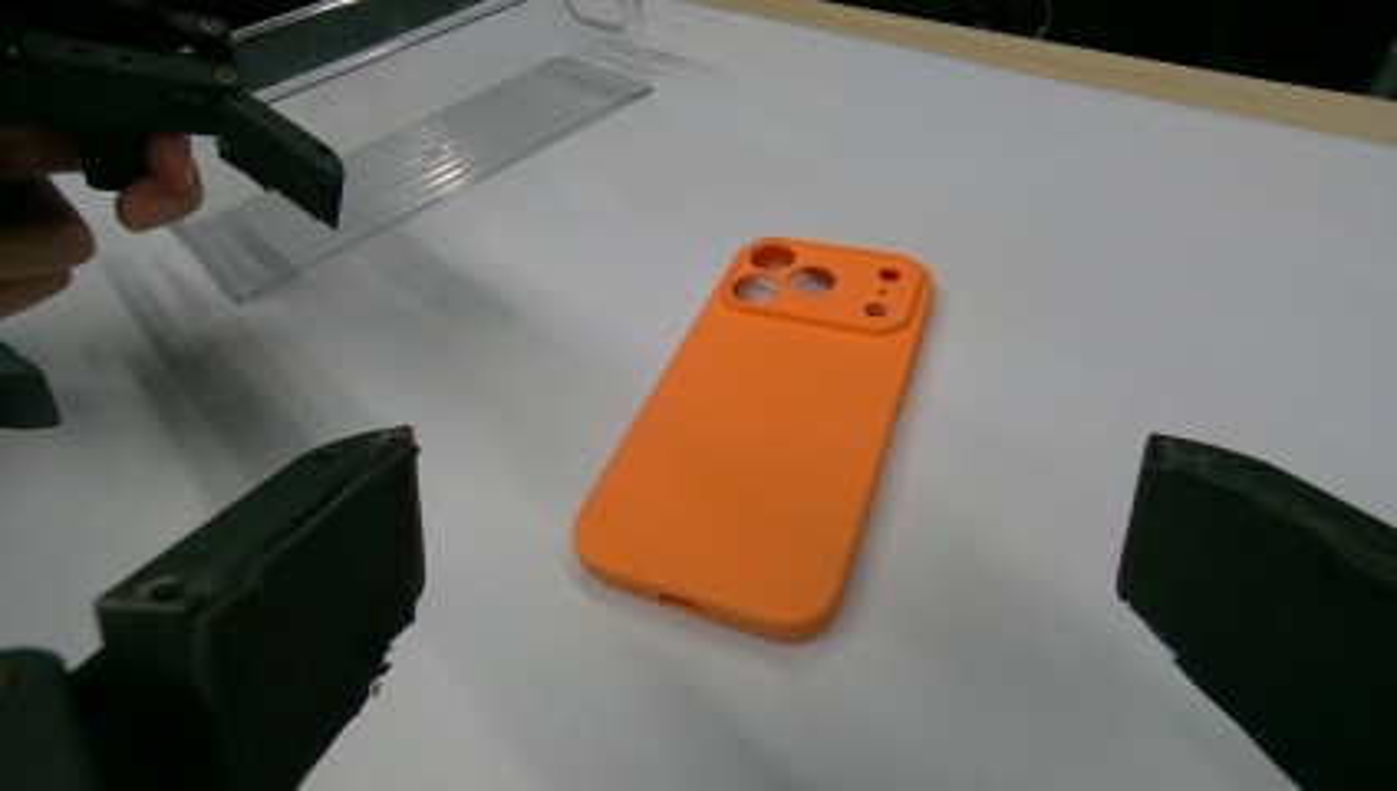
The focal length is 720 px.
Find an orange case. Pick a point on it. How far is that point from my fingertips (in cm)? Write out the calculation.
Where the fingertips would meet: at (755, 437), depth ~ 11.2 cm
Orange case: at (719, 519), depth ~ 19.3 cm
Ahead = object depth - fingertip depth = 19.3 - 11.2 = 8.1 cm
Right of the fingertips ~ -0.3 cm
Down from the fingertips ~ 2.7 cm
Distance = sqrt(ahead**2 + right**2 + down**2) = sqrt(8.1**2 + (-0.3)**2 + 2.7**2) = 8.5 cm
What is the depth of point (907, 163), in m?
0.328
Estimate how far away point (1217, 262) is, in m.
0.255
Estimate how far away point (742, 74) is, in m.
0.420
